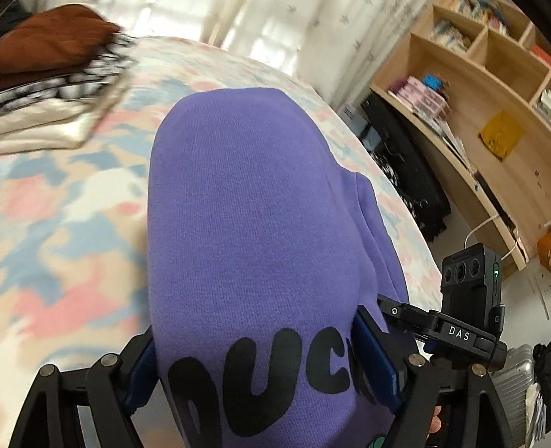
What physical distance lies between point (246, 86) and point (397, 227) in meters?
0.67

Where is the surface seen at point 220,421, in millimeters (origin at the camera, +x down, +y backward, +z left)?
(67, -62, 18)

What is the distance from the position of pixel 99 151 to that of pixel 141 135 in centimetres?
9.2

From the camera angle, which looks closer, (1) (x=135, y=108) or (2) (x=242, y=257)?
(2) (x=242, y=257)

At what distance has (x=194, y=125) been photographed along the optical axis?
124 mm

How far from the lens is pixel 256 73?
914mm

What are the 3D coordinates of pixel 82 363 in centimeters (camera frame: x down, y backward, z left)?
(12.7, -14.6, 18.0)

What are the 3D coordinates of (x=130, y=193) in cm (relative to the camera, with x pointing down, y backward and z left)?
(-4.7, -30.1, 20.5)

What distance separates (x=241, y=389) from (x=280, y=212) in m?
0.07

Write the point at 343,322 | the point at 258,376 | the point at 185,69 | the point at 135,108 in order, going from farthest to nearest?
the point at 185,69
the point at 135,108
the point at 343,322
the point at 258,376

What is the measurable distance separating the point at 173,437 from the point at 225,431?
0.514 feet

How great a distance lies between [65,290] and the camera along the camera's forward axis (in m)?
0.18

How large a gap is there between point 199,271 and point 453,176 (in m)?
1.26

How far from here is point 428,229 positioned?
1078 millimetres

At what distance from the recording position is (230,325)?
7.5 centimetres

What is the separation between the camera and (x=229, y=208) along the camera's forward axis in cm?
10.0

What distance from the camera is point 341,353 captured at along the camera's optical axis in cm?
8.3

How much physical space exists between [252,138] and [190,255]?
0.217 ft

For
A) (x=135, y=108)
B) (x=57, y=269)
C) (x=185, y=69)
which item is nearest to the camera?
(x=57, y=269)

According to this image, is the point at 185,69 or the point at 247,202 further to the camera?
the point at 185,69

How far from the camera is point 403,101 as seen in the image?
41.76 inches

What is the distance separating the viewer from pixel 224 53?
97.1cm
